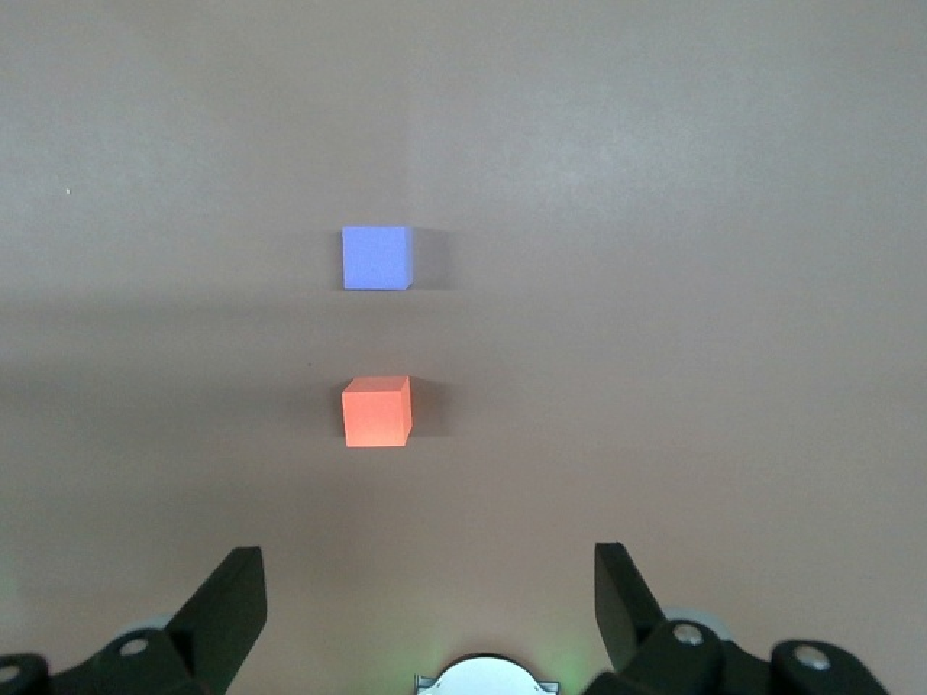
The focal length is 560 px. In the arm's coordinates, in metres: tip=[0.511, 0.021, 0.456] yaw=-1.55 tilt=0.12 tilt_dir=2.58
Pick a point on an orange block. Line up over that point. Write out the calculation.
Orange block: pixel (374, 401)
Where the gripper would land: (481, 312)
Offset right in the image: about -0.109 m
Offset up in the image: about -0.083 m
Image right, in the arm's axes = (cos(yaw), sin(yaw)) = (cos(-1.55), sin(-1.55)) = (0.021, -1.000)
Image up, in the arm's axes = (-sin(yaw), cos(yaw)) = (1.000, 0.021)
Move = offset right * image right + offset up * image up = -0.109 * (0.021, -1.000) + (-0.083) * (1.000, 0.021) = (-0.085, 0.107) m
Target = tip + move = (0.511, 0.021) + (-0.085, 0.107) = (0.426, 0.128) m
Distance to move = sqrt((-0.085)^2 + 0.107^2) = 0.137 m
Lined up to begin with (within 0.02 m)? 0.137 >= 0.02, so no
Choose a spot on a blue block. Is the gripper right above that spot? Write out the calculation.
Blue block: pixel (378, 252)
Where the gripper would land: (481, 312)
Offset right in the image: about -0.096 m
Offset up in the image: about 0.069 m
Image right, in the arm's axes = (cos(yaw), sin(yaw)) = (cos(-1.55), sin(-1.55)) = (0.021, -1.000)
Image up, in the arm's axes = (-sin(yaw), cos(yaw)) = (1.000, 0.021)
Move = offset right * image right + offset up * image up = -0.096 * (0.021, -1.000) + 0.069 * (1.000, 0.021) = (0.067, 0.097) m
Target = tip + move = (0.511, 0.021) + (0.067, 0.097) = (0.578, 0.118) m
Distance to move = sqrt(0.067^2 + 0.097^2) = 0.118 m
Lined up (within 0.02 m)? 0.118 >= 0.02, so no
